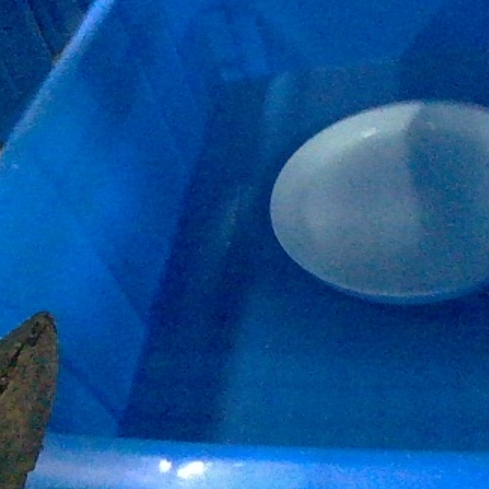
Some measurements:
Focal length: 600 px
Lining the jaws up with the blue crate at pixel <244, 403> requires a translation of 2 cm left and 21 cm down.
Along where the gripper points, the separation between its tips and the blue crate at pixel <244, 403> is 17 cm.
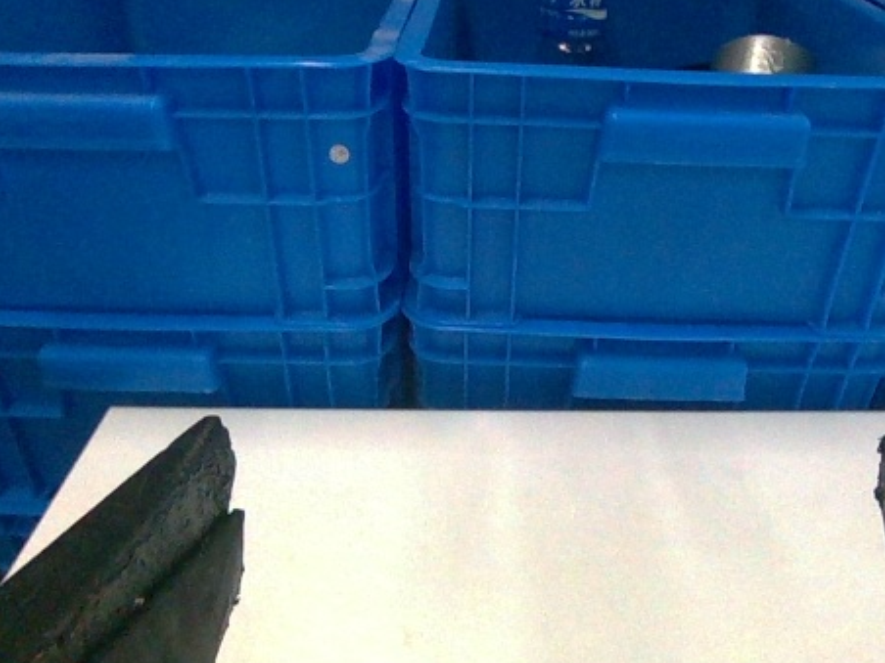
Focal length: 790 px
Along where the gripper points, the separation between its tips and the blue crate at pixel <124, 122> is 30 cm.
